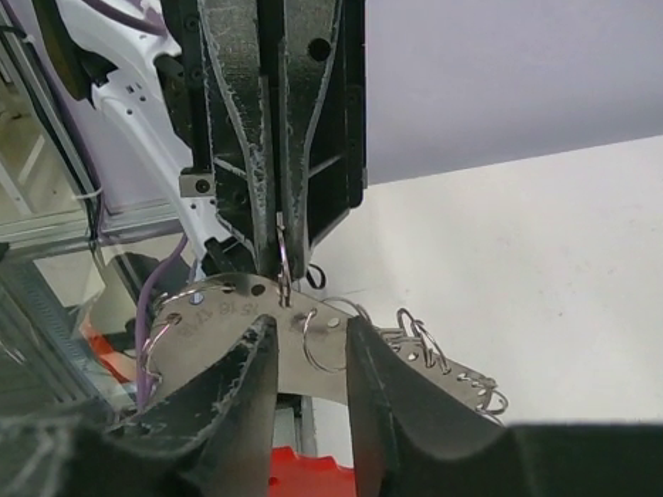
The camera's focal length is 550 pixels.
**The spot at pixel (469,416) further away than the spot at pixel (97,105)? Return a boolean.**
false

**What's the distance from my viewpoint to the spot at pixel (166,321) (cm)?**
About 15.5 centimeters.

**What's the as-the-crow-flies distance from the spot at pixel (469,416) to the spot at pixel (22,43) (cm)?**
approx 74.3 centimeters

**Which is farther out, the spot at pixel (122,29) or the spot at pixel (97,386)?**
Looks like the spot at pixel (97,386).

**What is the depth value of the spot at pixel (22,43) (cm)?**
Roughly 65.2 centimeters from the viewpoint.

